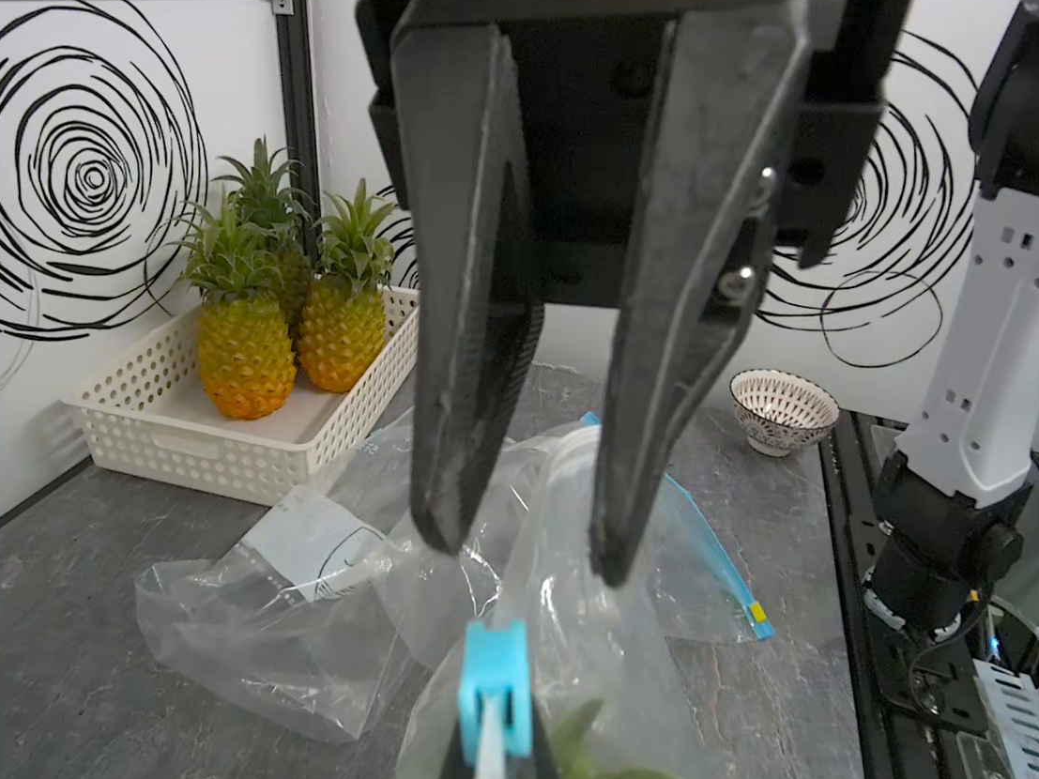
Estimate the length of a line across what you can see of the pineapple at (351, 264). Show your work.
Physical size ≈ 22.5 cm
Edges: (334, 392), (363, 183)
Size in pixels = √((363 - 334)² + (392 - 183)²) = 211 px
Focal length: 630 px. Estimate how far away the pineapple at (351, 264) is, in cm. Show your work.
Depth = focal length × physical size / size in pixels = 630 × 22.5 / 211 = 67.2 cm
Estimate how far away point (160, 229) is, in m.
0.709
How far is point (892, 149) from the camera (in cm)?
66.6
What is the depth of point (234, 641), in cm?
41.0
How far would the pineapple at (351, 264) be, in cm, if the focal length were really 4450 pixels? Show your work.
Depth = focal length × physical size / size in pixels = 4450 × 22.5 / 211 = 474.5 cm
